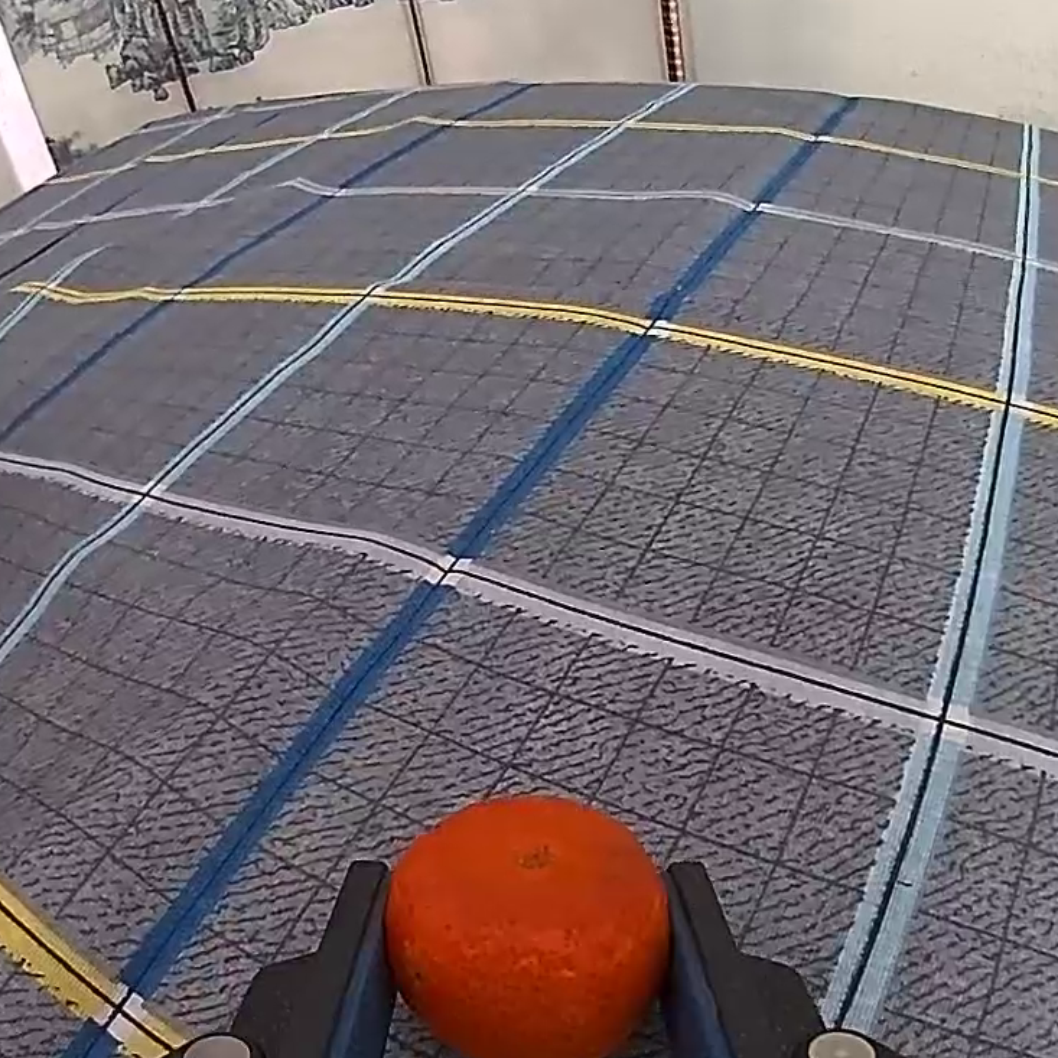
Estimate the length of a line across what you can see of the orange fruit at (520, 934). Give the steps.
Actual size ~ 3.4 cm
Edges: (386, 934), (669, 934)
Apparent size = 669 - 386 = 283 px
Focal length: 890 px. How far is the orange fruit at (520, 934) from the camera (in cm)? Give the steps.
Depth = focal length * actual size / apparent size = 890 * 3.4 / 283 = 10.7 cm
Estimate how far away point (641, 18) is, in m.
0.714
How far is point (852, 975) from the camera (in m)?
0.119
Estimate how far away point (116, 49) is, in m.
1.188
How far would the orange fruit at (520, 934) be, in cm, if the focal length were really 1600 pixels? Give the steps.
Depth = focal length * actual size / apparent size = 1600 * 3.4 / 283 = 19.2 cm
